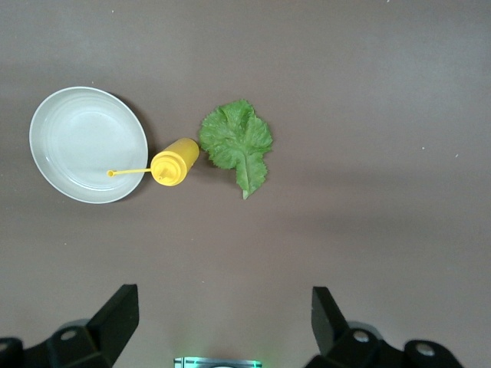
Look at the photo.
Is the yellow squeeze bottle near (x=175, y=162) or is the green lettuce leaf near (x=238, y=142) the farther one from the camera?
green lettuce leaf
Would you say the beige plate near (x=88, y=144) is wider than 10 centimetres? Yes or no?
yes
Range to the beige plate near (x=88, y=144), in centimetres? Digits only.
51.5
